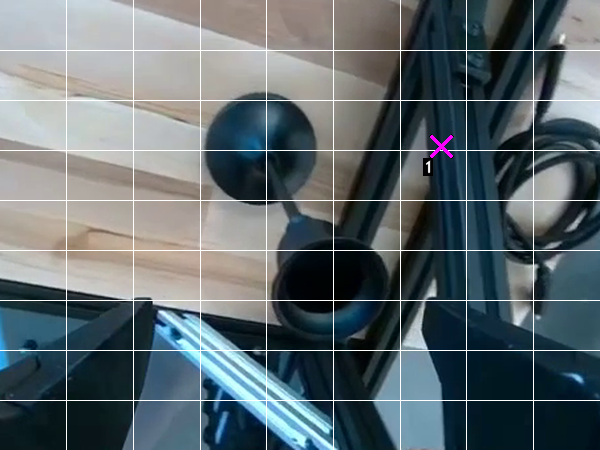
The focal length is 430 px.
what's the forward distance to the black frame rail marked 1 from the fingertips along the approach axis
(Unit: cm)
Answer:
about 11.6 cm
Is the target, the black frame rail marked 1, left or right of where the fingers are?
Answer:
right
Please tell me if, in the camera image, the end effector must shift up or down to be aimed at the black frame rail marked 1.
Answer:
up
